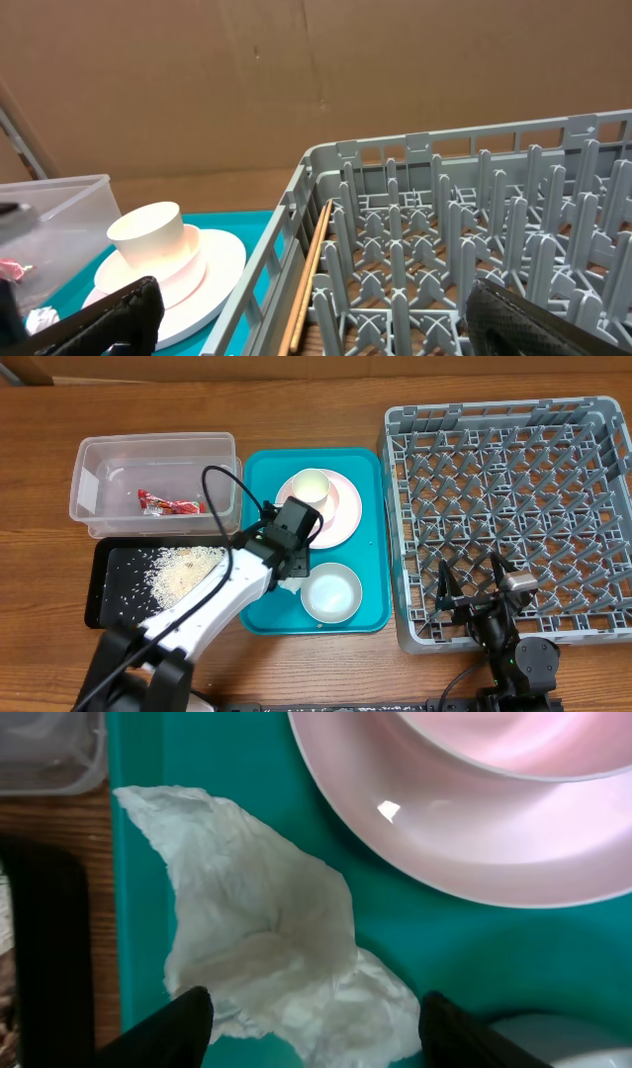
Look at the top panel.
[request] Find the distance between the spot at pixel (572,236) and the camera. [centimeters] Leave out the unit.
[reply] 28.6
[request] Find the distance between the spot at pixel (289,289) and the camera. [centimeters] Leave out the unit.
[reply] 30.2
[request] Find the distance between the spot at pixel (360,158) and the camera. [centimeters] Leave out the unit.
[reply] 45.0
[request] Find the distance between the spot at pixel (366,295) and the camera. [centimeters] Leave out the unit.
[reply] 30.6
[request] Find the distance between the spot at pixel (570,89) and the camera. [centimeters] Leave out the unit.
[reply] 49.7
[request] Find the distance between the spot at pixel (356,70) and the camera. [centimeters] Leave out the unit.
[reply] 56.3
